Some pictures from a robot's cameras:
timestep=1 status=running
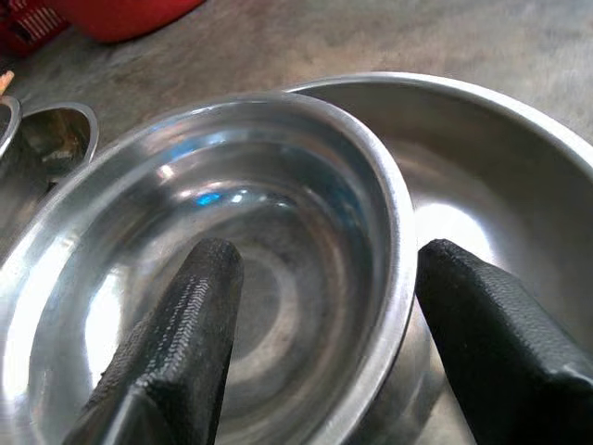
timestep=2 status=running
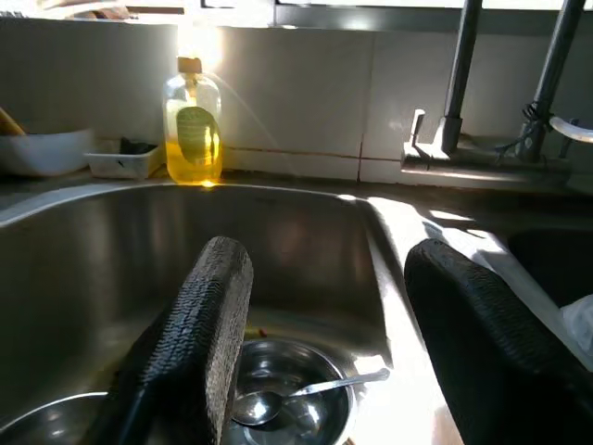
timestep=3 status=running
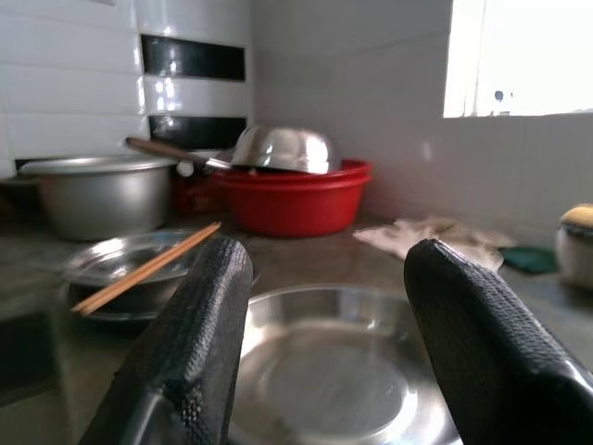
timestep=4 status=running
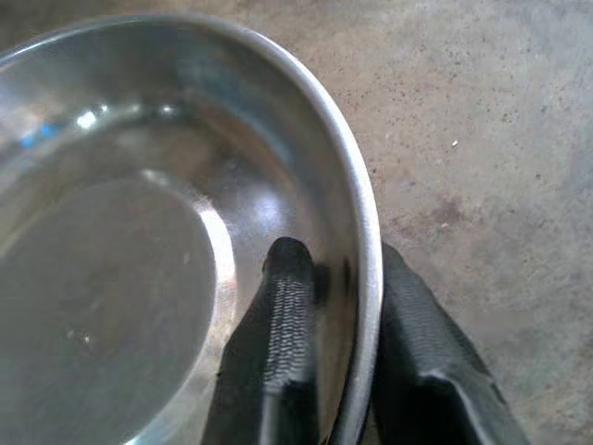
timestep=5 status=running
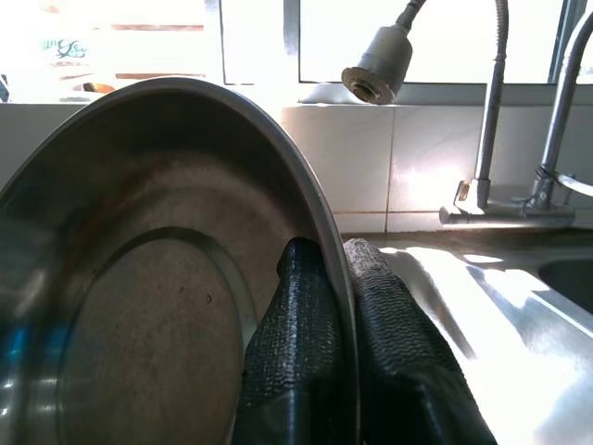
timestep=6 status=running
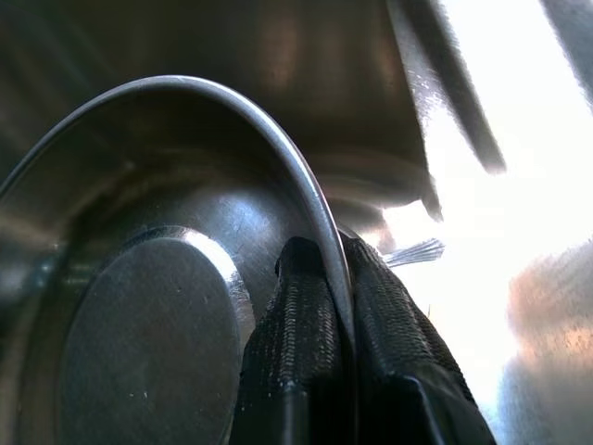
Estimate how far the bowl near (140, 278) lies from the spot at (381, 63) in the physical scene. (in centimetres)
Approx. 21.8 cm.
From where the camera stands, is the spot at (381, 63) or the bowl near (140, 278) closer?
The bowl near (140, 278).
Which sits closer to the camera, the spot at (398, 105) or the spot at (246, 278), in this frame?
The spot at (246, 278).
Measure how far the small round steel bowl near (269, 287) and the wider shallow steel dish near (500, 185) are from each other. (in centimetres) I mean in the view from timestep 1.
Approx. 8.9 cm.
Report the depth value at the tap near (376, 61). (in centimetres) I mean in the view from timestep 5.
Approx. 28.7 cm.
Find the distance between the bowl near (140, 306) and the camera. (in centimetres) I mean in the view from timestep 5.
Approx. 14.9 cm.
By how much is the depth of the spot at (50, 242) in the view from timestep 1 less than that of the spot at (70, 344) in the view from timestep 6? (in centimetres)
2.4 cm.
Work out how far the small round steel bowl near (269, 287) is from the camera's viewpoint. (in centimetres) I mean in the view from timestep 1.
Approx. 14.0 cm.
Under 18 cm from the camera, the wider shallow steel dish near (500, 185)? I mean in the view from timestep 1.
Yes.
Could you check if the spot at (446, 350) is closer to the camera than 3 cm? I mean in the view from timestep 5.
No.
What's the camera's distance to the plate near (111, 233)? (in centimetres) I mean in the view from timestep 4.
Approx. 13.6 cm.
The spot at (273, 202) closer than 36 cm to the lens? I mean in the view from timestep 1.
Yes.
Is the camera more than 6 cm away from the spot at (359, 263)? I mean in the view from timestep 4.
Yes.
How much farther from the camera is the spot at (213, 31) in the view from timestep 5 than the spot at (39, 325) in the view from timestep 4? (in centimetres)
45.1 cm.
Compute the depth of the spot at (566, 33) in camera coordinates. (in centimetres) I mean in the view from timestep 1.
Approx. 17.4 cm.
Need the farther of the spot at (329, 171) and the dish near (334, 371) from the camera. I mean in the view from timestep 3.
The spot at (329, 171).
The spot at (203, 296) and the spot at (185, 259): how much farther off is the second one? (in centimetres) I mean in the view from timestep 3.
Approx. 31.4 cm.
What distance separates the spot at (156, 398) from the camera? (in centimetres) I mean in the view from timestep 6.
Approx. 13.1 cm.
